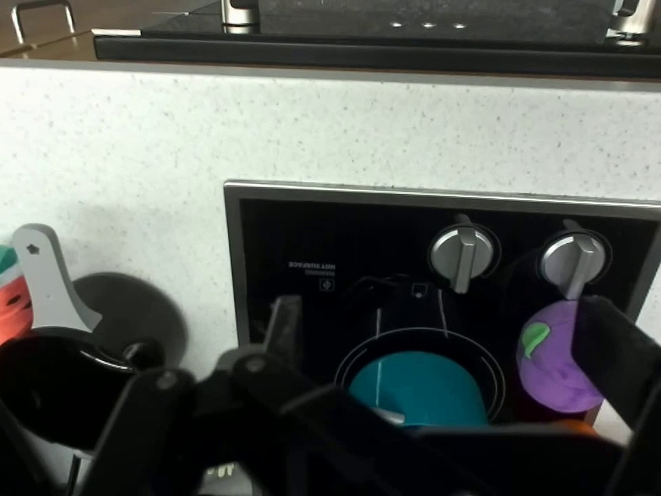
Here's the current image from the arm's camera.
Q: Now find how far the spot at pixel x=554, y=435 is from the blue pot @ x=426, y=386.
A: My estimate is 273mm.
Q: What's the camera's distance to the spot at pixel x=554, y=435?
A: Approximately 93mm.
Q: Looking at this photo, what's the depth of the blue pot @ x=426, y=386?
A: Around 358mm.
Q: distance camera the spot at pixel x=189, y=199
A: I'd estimate 356mm.
Q: What's the camera's distance to the spot at pixel x=28, y=141?
A: 345mm or so.
Q: Estimate the distance between the camera and the spot at pixel x=16, y=362.
A: About 334mm.
Q: From this vantage point, how far off is the spot at pixel x=465, y=406?
A: Approximately 351mm.
Q: Tell me the distance from the viewpoint to the spot at pixel x=109, y=220.
A: Approximately 371mm.
